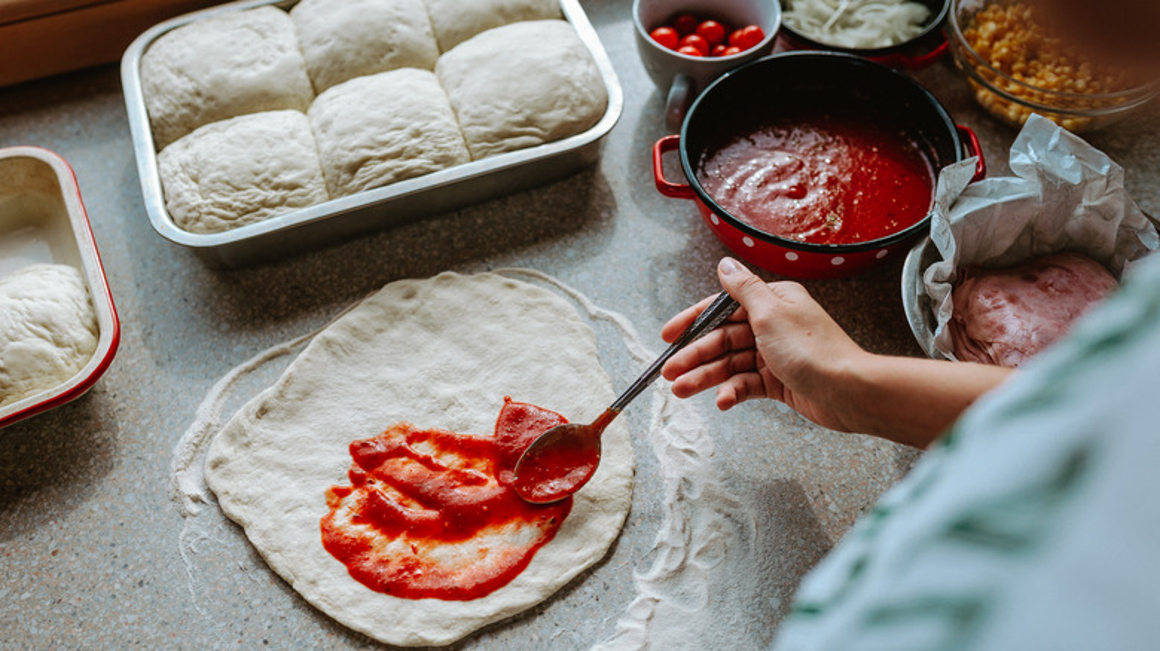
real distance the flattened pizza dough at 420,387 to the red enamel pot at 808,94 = 15.6 in.
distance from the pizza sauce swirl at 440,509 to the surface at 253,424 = 6.1 in.
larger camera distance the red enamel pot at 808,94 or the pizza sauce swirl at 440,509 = The red enamel pot.
